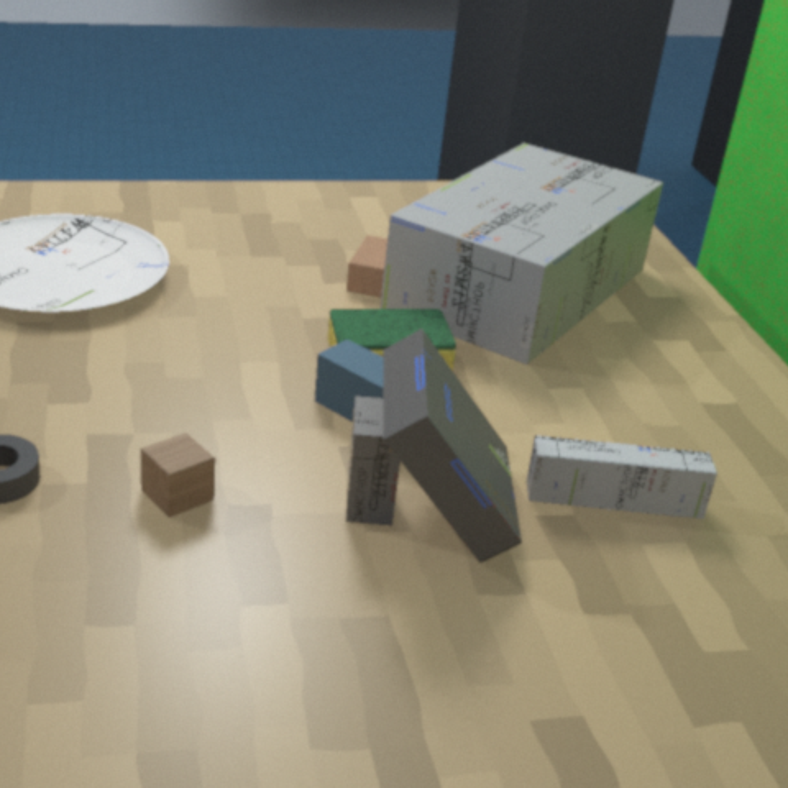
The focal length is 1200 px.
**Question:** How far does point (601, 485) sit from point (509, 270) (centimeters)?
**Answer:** Roughly 23.1 cm

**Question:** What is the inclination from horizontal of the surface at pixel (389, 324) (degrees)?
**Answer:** Roughly 0°

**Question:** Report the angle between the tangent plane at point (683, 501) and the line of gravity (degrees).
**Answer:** Roughly 0°

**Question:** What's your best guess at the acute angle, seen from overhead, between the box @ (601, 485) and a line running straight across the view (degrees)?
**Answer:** Roughly 2°

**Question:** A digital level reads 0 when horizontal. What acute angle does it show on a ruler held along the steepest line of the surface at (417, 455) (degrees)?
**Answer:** Roughly 90°

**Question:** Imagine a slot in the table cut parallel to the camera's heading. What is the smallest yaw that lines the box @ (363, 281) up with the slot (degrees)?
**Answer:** Roughly 10°

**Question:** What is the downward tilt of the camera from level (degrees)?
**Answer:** Roughly 31°

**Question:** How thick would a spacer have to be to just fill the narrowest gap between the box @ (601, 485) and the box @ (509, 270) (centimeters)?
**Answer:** Roughly 17.3 cm

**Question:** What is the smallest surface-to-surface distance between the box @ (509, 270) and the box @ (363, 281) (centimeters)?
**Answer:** Roughly 1.1 cm

